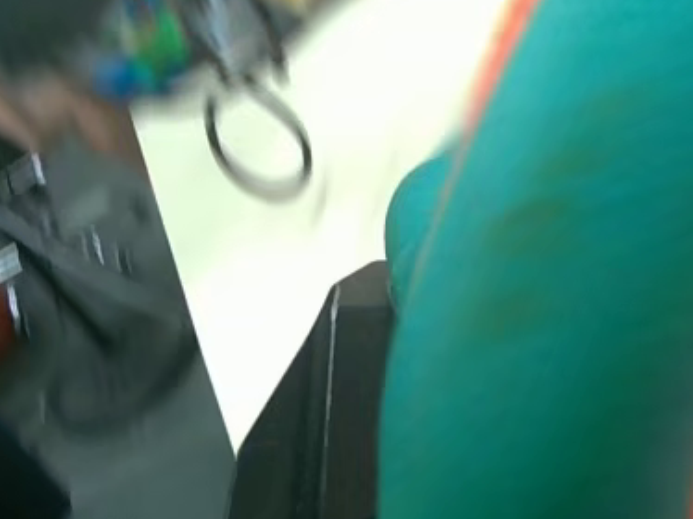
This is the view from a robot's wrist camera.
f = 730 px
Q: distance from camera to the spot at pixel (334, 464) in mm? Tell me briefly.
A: That's 68 mm.
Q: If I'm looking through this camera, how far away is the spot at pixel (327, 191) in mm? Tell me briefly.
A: Close to 467 mm.
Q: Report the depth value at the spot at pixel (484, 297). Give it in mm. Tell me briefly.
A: I'd say 60 mm.
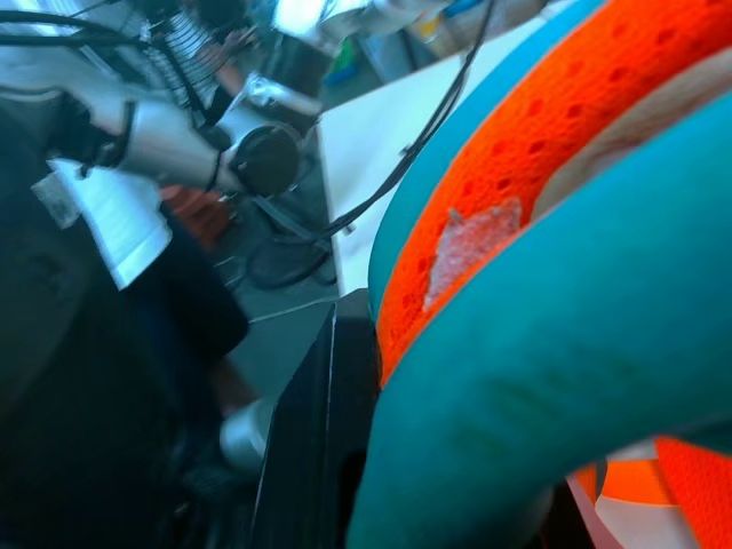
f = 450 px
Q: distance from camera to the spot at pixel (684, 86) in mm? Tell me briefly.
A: That's 52 mm.
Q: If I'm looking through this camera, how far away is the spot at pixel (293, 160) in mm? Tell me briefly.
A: Close to 385 mm.
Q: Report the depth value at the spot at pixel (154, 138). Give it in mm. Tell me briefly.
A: I'd say 335 mm.
